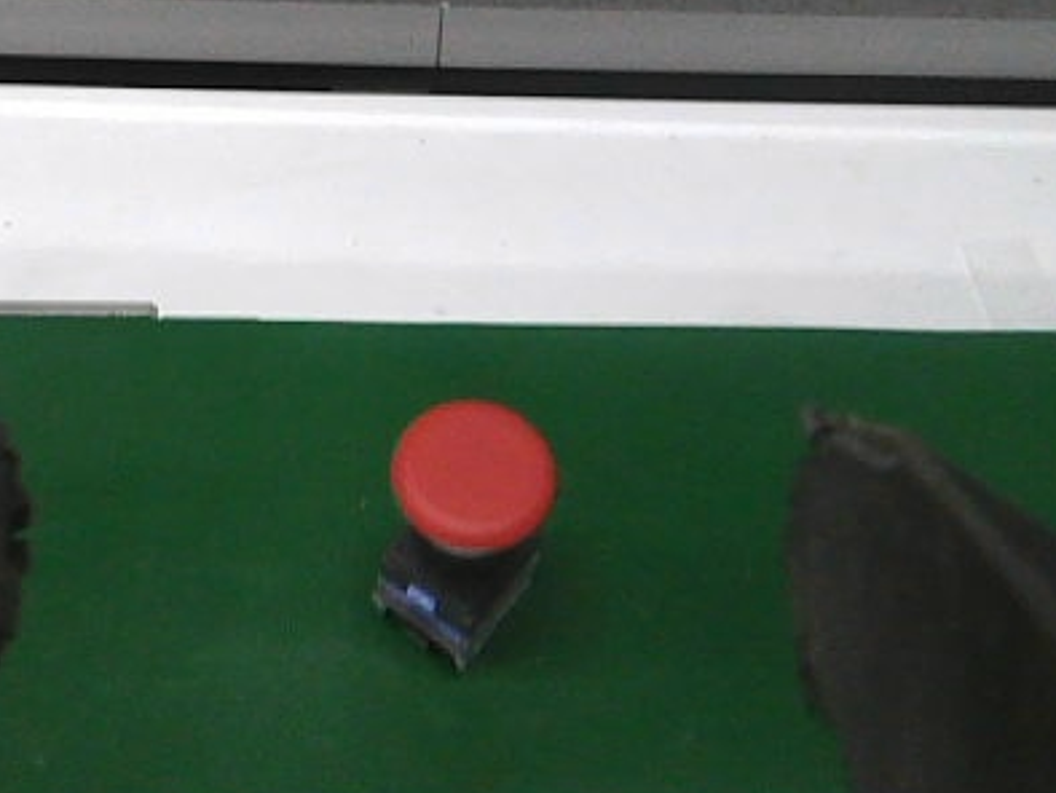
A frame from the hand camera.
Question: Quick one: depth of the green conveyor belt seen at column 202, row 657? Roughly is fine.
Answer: 345 mm

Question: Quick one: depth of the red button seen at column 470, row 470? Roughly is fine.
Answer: 307 mm

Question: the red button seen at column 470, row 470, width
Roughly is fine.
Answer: 38 mm

